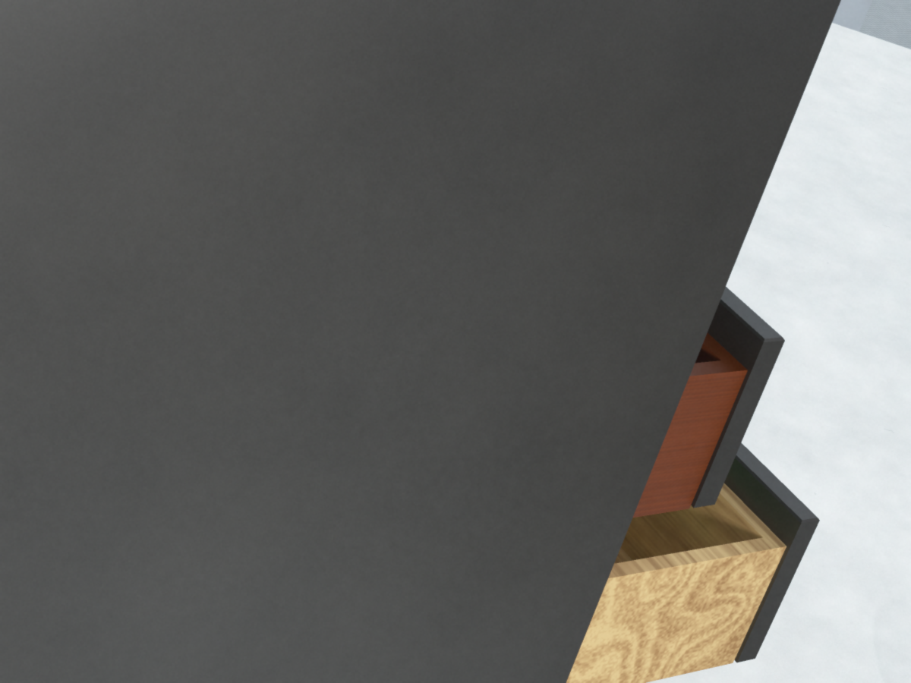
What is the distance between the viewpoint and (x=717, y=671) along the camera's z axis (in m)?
1.07

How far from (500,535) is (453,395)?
0.267ft

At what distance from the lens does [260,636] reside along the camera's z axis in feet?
2.13

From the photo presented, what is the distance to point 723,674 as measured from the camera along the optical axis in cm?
107.0

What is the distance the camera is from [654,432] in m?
0.70

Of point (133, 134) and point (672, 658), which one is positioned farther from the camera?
point (672, 658)

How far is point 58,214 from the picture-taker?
505mm

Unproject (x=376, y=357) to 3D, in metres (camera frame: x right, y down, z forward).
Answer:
(-0.025, 0.005, 0.601)

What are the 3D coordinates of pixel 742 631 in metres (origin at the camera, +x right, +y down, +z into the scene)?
(0.134, 0.136, 0.868)

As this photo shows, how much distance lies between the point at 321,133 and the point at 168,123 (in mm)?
50

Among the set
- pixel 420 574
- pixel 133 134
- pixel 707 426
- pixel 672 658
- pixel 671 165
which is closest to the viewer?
pixel 133 134

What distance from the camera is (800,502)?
0.85m

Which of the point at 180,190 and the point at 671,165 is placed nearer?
the point at 180,190

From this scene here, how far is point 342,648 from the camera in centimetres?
67.8

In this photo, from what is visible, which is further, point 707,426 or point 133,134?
point 707,426

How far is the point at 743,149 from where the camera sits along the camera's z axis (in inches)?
25.00

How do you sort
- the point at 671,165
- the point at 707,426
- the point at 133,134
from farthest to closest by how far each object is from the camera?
the point at 707,426 > the point at 671,165 > the point at 133,134

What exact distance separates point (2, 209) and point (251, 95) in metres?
0.07

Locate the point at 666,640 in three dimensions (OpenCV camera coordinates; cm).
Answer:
(9.6, 13.5, 83.8)

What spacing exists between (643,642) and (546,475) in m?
0.18

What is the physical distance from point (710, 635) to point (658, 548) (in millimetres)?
65

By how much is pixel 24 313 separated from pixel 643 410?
25.9 cm

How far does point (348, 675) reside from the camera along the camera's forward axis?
689mm
